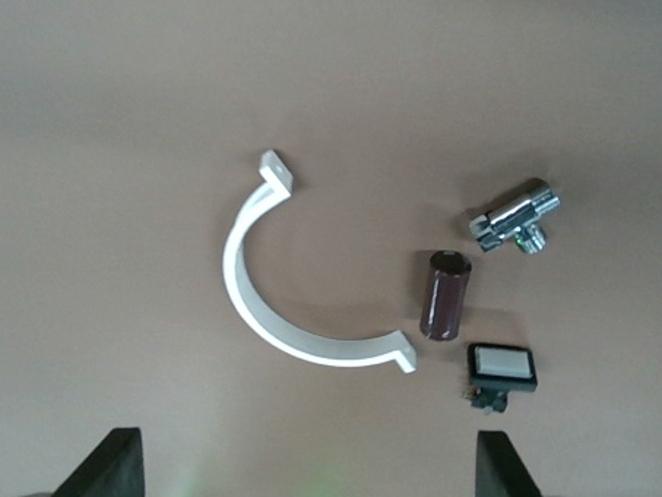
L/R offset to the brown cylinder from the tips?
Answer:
Right: 3.2 inches
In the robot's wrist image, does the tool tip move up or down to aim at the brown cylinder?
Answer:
Up
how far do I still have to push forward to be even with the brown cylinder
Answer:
9.0 inches
